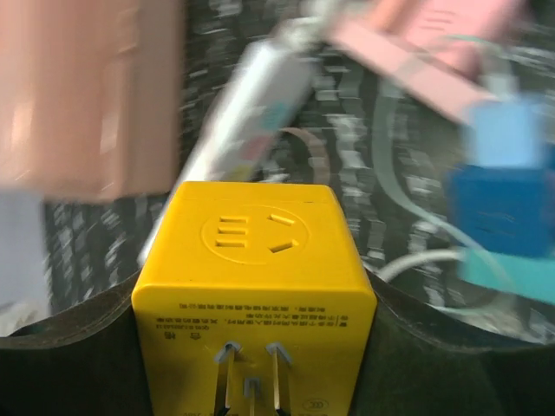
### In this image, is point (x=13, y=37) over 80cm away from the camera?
Nope.

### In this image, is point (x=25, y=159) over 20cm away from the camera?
Yep.

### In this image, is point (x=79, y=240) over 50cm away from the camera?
Yep.

